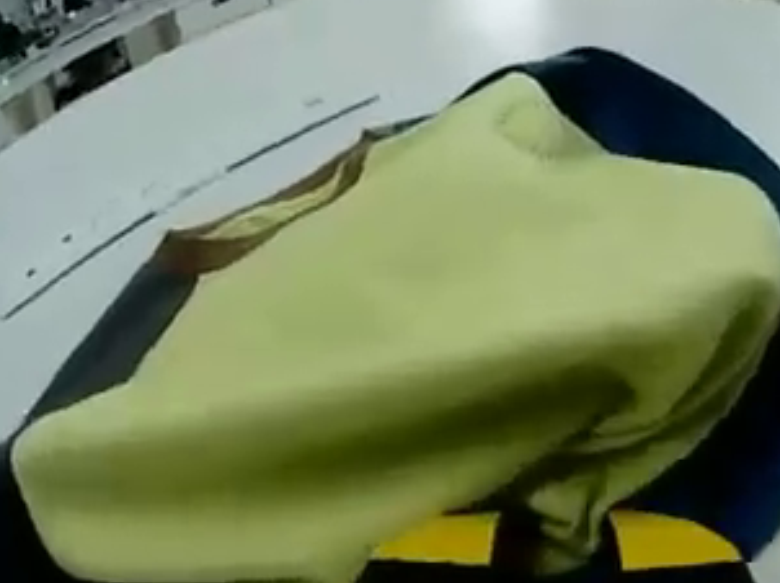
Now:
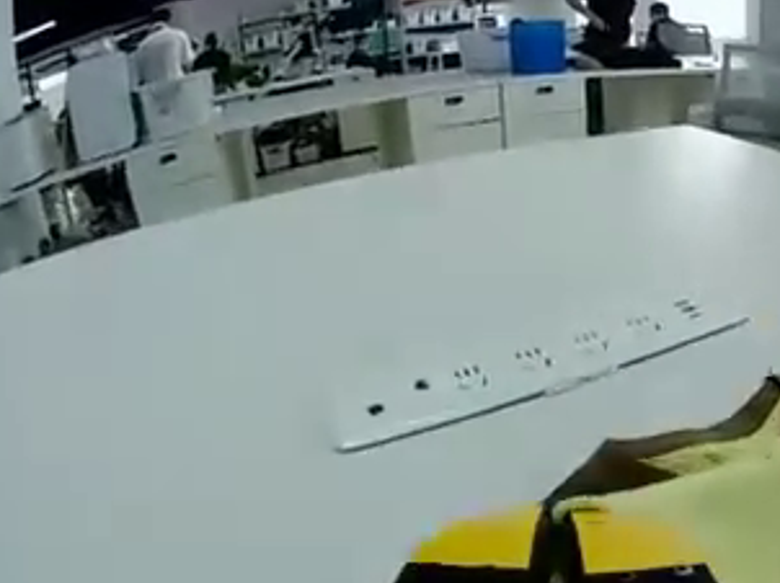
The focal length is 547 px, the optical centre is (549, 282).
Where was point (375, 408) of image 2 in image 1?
[33, 271]
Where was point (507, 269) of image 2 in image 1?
[174, 120]
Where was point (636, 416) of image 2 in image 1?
[224, 207]
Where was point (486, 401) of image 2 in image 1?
[109, 233]
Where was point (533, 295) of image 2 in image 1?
[184, 134]
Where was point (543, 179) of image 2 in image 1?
[247, 37]
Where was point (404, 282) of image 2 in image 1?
[90, 162]
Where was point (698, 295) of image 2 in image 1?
[336, 89]
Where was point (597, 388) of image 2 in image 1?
[202, 193]
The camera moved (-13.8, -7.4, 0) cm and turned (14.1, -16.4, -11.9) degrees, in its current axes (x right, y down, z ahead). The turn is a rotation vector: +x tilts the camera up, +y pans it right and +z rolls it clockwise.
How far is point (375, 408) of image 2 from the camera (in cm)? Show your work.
In image 1: (33, 271)
Lens distortion: too large to triangulate
Depth by eye ≈ 30.1 cm
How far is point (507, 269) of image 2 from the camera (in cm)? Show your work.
In image 1: (174, 120)
Lens distortion: too large to triangulate
Depth by eye ≈ 47.1 cm
